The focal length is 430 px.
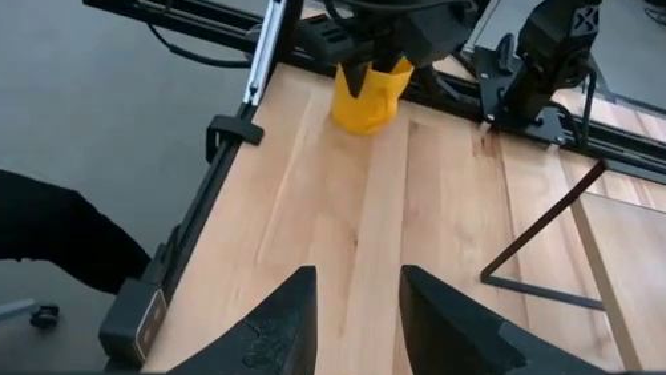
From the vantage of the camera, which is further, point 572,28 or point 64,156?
point 64,156

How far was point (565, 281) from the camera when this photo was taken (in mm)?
476

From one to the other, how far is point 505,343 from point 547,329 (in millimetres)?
424

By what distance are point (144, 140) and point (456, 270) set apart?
56.49 inches

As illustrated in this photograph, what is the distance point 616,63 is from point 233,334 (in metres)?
3.794

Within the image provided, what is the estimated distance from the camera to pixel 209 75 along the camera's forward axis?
1925mm

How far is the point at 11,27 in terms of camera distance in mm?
1822

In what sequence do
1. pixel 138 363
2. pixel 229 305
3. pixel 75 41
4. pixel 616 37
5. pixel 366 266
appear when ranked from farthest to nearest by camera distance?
pixel 616 37 > pixel 75 41 > pixel 366 266 > pixel 229 305 > pixel 138 363

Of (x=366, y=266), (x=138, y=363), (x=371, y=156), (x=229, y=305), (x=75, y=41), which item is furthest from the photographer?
(x=75, y=41)

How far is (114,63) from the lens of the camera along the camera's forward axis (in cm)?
182.8

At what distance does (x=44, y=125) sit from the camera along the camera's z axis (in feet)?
4.996

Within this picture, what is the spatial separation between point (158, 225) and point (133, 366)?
1141 mm

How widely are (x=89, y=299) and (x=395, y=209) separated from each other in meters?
1.066

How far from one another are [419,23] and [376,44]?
5.7cm

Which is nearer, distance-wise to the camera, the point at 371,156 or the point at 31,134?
the point at 371,156

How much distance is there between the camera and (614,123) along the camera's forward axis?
2.417ft

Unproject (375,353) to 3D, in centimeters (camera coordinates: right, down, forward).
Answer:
(3.6, 14.2, 36.5)

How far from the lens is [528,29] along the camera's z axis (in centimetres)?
55.8

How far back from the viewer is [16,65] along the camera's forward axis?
1.684 meters

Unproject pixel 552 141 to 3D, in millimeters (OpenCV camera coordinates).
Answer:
(310, -64, 620)

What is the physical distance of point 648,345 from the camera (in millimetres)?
257

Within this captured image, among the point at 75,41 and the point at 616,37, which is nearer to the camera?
the point at 75,41

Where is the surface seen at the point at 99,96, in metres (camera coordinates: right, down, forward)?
(-0.913, -0.355, 1.679)
